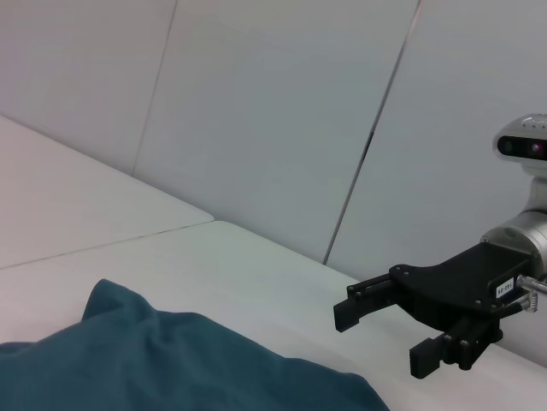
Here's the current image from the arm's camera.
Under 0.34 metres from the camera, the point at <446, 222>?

nope

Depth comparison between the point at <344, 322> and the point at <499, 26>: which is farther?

the point at <499, 26>

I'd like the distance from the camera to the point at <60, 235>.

0.585 metres

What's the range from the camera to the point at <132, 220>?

0.713 metres

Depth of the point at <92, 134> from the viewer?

0.959 metres

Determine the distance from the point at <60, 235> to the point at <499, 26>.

0.611 metres

